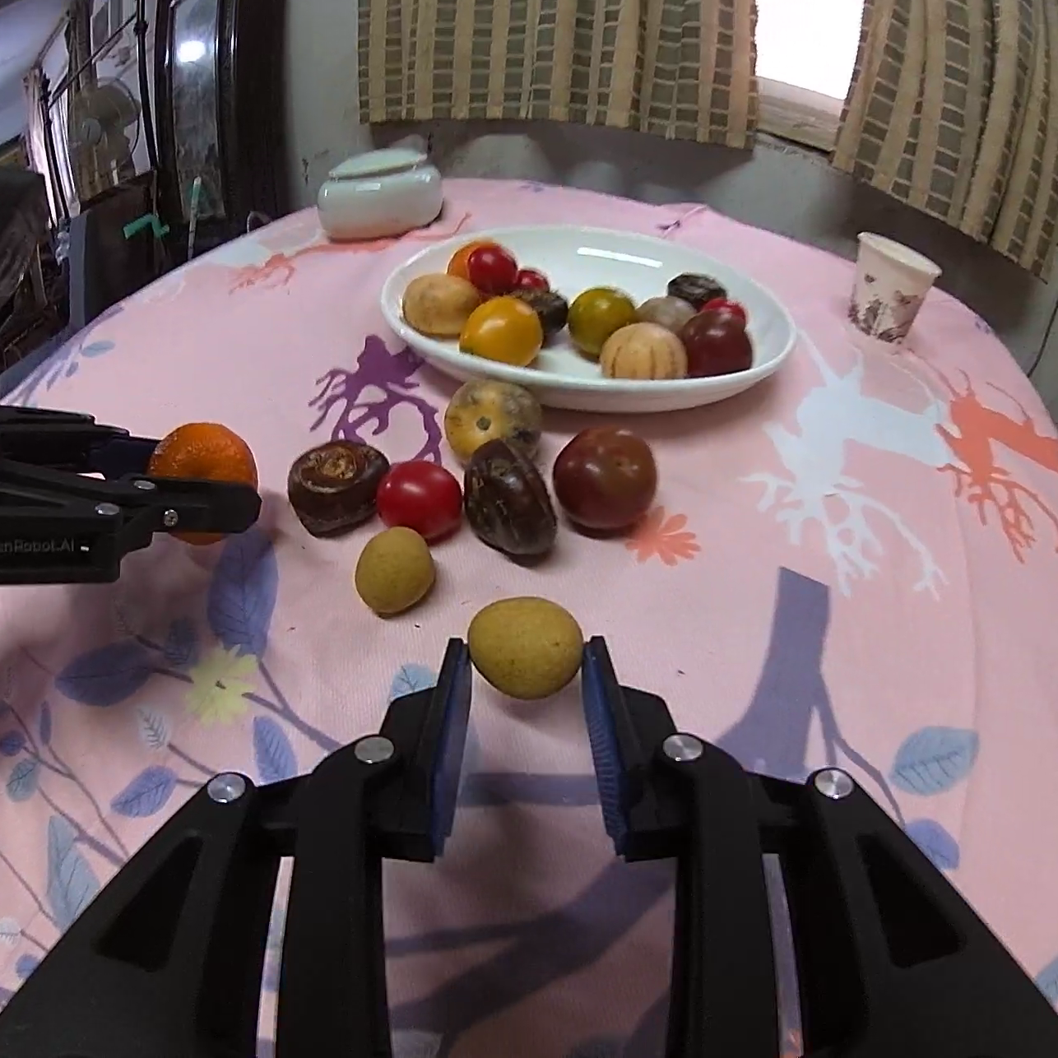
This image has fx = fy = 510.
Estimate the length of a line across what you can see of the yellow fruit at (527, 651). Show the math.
Physical size ≈ 2.5 cm
Edge pixels: (516, 597), (537, 698)
Size in the image = √((537 − 516)² + (698 − 597)²) = 103 px
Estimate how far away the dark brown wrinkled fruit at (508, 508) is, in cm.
17.7
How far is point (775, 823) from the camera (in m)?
0.061
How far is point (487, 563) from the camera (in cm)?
18.4
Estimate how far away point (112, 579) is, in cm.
9.7
